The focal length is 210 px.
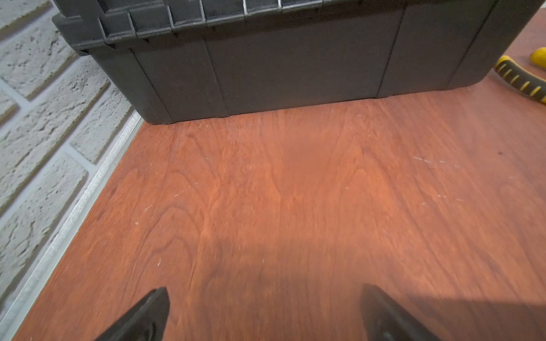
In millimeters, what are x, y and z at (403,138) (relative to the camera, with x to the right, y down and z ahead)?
(125, -29, 204)

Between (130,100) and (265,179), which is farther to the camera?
(130,100)

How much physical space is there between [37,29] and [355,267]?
37.5 cm

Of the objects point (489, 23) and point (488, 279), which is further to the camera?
point (489, 23)

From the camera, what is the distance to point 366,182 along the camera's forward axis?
18.2 cm

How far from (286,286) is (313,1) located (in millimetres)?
191

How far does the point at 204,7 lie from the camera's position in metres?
0.16

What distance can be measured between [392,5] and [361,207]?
0.15m

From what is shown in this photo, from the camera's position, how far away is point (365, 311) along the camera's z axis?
90mm

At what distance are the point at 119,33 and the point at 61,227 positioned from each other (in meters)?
0.21

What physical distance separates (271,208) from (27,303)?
25.1 centimetres

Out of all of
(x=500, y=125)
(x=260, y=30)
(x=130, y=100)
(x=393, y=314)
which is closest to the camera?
(x=393, y=314)

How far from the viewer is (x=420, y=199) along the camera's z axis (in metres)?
0.17

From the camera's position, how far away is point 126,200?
0.21 m

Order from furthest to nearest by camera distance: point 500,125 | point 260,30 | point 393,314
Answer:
1. point 500,125
2. point 260,30
3. point 393,314

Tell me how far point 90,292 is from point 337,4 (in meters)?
0.28

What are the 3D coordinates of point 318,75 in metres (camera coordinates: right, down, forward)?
(0.046, -0.091, 0.214)

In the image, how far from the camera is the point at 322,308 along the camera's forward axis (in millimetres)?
131

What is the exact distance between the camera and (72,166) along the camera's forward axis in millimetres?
244

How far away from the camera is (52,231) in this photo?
0.22 m

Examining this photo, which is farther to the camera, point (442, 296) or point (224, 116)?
point (224, 116)

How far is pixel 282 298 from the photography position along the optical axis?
0.14m

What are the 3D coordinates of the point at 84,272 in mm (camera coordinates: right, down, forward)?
(-159, 80, 167)
